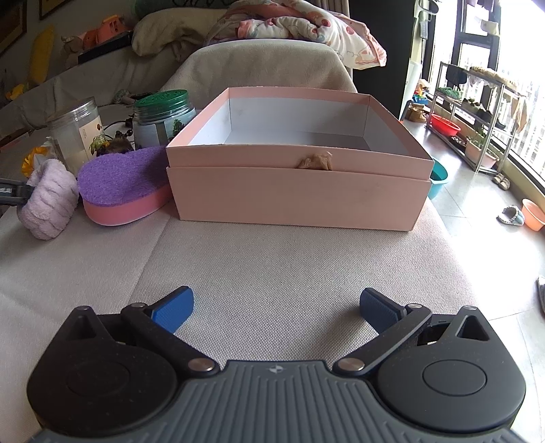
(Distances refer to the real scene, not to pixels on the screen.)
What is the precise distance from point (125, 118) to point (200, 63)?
47.7 cm

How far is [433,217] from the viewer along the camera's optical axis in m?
0.21

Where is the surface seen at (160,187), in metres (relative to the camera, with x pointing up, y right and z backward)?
(0.037, -0.099, -0.200)

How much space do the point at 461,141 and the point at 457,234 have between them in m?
1.41

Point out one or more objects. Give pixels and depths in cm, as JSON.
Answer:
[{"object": "sofa armrest", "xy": [266, 64], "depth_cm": 34.2}, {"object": "open pink box", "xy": [296, 190], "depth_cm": 17.9}]

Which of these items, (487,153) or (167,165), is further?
(487,153)

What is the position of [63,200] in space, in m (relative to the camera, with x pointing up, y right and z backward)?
(0.029, -0.208, -0.181)

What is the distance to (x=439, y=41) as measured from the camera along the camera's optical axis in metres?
1.99

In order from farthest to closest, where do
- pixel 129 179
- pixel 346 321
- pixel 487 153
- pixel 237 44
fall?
1. pixel 487 153
2. pixel 237 44
3. pixel 129 179
4. pixel 346 321

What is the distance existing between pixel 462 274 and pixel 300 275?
0.14m

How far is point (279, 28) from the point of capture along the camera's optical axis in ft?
1.42

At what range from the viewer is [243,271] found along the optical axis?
17.1 centimetres

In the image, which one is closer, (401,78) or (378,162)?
(378,162)

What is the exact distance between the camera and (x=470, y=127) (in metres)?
1.78

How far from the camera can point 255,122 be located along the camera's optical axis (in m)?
0.33

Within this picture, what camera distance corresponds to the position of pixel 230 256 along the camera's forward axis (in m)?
0.18

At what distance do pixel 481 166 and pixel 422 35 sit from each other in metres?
2.07

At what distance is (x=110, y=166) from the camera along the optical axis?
0.19 metres
